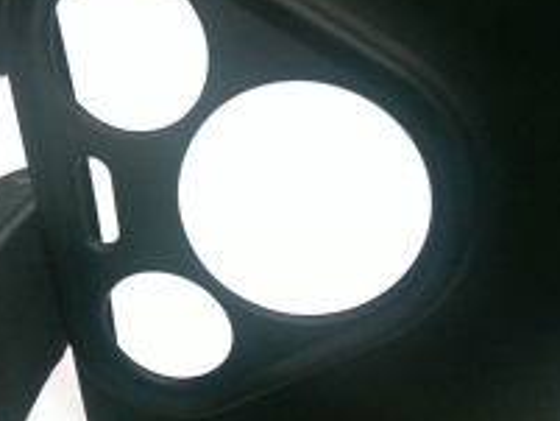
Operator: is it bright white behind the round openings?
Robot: Yes, it's bright white through them.
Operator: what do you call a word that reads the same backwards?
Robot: a palindrome
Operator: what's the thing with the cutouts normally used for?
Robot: protecting a phone
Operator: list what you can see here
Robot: A black phone case and part of a dark object at the left edge.
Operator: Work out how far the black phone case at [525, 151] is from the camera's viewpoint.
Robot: 0.063m.
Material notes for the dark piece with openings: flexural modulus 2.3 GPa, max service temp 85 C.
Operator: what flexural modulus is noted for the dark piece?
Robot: The noted flexural modulus is 2.3 GPa.
